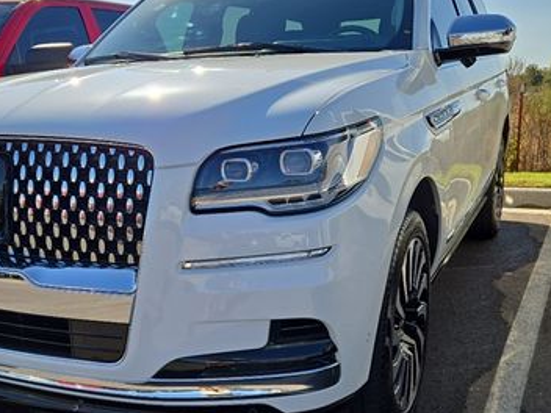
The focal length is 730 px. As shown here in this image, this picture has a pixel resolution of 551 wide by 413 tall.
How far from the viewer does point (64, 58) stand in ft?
14.2

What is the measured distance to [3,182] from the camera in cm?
218

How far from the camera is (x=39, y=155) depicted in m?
2.15

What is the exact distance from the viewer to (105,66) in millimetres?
3100

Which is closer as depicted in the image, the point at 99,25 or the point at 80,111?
the point at 80,111

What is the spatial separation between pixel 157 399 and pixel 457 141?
2065mm

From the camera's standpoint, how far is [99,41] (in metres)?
3.75

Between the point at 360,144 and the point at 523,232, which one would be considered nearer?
the point at 360,144

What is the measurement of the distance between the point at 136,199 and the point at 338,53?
1.31m

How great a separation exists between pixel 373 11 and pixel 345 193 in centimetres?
151

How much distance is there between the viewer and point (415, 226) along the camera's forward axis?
8.69 ft

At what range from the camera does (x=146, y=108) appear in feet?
7.02

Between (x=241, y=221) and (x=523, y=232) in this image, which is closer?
(x=241, y=221)

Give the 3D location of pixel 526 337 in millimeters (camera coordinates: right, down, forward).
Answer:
(1272, 666, 3825)

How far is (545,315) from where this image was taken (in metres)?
4.14

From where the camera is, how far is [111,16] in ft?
20.4

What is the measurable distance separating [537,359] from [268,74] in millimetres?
2021

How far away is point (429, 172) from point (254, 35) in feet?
3.61

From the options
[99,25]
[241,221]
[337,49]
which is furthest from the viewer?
[99,25]

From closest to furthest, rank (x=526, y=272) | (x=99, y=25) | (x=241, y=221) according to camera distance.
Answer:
1. (x=241, y=221)
2. (x=526, y=272)
3. (x=99, y=25)

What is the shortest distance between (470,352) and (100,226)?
2.23m

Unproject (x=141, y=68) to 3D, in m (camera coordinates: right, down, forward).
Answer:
(-0.53, -0.55, 2.86)

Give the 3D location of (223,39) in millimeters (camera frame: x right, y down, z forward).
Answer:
(-248, -781, 3425)
